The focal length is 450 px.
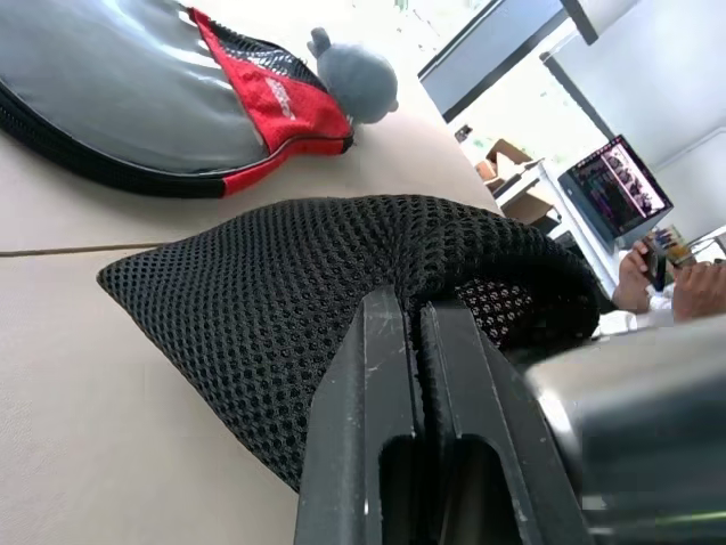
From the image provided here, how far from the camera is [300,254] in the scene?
137 mm

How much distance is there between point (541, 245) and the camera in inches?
4.44

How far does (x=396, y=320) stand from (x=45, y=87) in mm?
225

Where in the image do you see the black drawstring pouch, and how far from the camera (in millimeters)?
(284, 317), 123 millimeters

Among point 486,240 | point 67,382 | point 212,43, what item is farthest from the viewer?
point 212,43

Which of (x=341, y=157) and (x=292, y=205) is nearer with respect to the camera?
(x=292, y=205)

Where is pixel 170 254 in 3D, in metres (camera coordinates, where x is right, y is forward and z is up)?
(-0.077, 0.179, 0.007)

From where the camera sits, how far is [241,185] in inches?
11.05

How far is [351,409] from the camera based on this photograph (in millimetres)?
62

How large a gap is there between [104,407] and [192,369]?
0.197ft

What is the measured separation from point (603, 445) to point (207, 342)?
104mm

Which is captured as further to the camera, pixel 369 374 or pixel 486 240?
pixel 486 240

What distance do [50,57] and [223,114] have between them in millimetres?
98

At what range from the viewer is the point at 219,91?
1.001 ft

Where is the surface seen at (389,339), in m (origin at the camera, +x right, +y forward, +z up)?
(0.004, 0.072, -0.011)

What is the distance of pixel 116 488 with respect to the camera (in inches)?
6.14

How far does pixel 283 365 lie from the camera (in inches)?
4.46

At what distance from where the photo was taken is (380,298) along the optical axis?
8.6cm
